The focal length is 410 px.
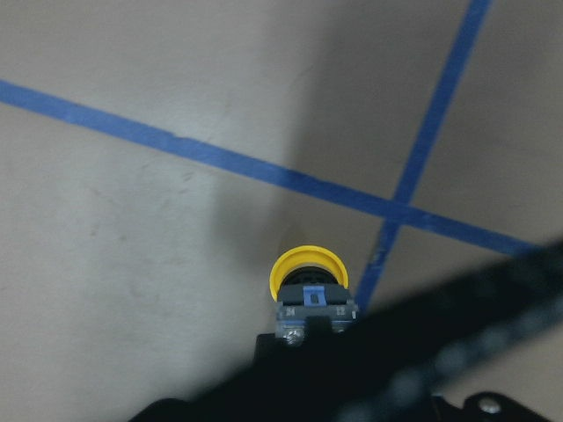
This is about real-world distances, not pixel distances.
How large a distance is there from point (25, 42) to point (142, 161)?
0.07 metres

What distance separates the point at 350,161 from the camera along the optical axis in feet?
0.68

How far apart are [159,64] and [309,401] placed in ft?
0.52

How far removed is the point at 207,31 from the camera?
0.19 meters

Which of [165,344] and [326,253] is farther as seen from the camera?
[165,344]

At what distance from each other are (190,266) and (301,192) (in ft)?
0.23

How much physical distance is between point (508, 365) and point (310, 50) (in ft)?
0.71

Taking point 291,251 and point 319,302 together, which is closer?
point 319,302

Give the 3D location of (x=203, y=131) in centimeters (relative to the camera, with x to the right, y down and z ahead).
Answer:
(-3.9, -4.0, 19.8)

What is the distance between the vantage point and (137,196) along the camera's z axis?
205 mm

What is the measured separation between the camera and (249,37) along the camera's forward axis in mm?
188

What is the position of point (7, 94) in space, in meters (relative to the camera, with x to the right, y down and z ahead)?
(-0.129, -0.055, 0.189)

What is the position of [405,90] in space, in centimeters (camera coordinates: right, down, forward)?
(5.9, -6.0, 19.8)

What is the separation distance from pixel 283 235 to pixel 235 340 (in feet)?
0.22

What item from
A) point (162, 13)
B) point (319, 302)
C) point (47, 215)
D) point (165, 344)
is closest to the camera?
point (319, 302)

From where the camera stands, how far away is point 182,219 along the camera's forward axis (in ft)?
0.69

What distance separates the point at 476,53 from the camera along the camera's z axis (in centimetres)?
19.5

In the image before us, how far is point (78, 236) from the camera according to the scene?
209 millimetres

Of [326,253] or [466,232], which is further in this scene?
[466,232]

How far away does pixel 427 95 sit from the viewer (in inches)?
7.84

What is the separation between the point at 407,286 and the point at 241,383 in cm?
13.0

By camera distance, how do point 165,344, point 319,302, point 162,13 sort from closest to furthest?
point 319,302 < point 162,13 < point 165,344

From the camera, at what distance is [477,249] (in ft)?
0.73
